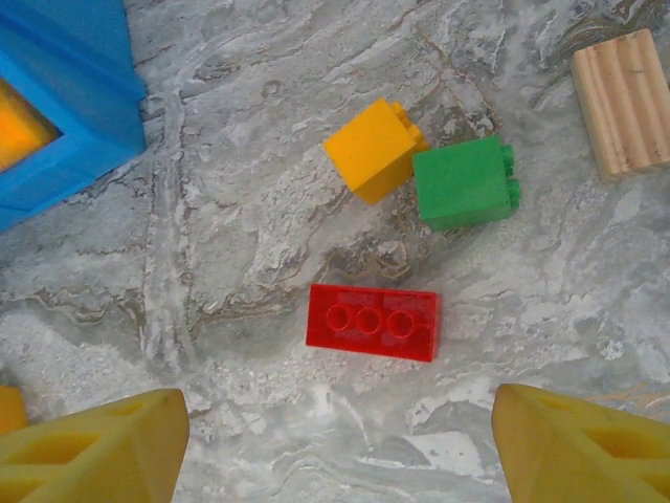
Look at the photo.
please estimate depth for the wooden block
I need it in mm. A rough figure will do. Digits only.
175

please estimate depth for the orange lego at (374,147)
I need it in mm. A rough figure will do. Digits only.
198

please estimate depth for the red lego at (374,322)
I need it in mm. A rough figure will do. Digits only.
205

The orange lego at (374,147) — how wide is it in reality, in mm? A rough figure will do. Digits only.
44

